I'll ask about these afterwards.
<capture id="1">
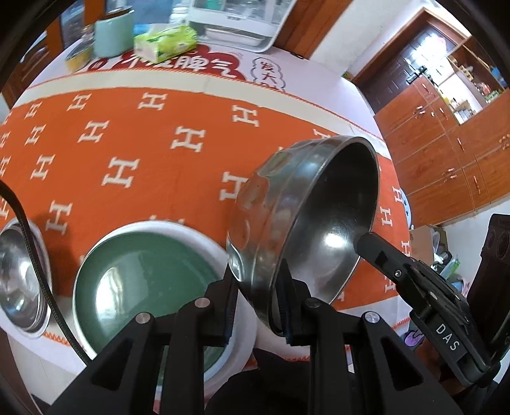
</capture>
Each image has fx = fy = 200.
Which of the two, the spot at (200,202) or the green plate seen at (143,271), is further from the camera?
spot at (200,202)
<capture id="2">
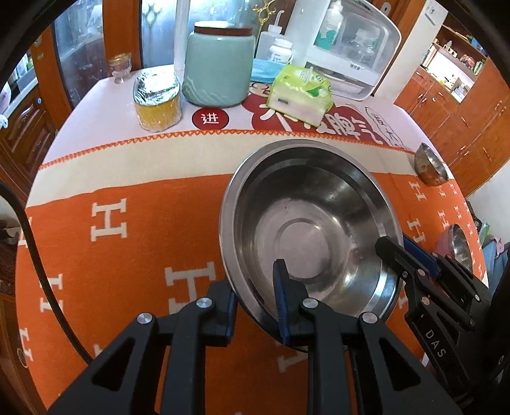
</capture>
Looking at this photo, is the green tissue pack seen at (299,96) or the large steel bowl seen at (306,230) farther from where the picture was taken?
green tissue pack
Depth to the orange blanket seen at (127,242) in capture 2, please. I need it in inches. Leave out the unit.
6.3
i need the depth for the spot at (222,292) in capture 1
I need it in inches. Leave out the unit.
3.3
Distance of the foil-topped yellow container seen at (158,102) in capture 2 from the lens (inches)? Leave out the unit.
7.7
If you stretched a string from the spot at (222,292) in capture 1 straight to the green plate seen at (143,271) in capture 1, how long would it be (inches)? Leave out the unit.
5.2
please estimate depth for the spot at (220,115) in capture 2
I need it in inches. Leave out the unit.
10.5
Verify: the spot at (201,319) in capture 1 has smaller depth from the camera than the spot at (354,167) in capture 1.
yes
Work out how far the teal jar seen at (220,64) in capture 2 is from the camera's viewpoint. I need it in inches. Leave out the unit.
8.1
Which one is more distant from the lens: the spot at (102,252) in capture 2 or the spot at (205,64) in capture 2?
spot at (205,64) in capture 2
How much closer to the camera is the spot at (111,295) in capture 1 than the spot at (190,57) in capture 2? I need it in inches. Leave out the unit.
1.8
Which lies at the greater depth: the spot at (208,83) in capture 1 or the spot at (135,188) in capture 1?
spot at (208,83) in capture 1
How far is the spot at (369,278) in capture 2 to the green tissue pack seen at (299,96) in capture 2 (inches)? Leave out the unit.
10.7
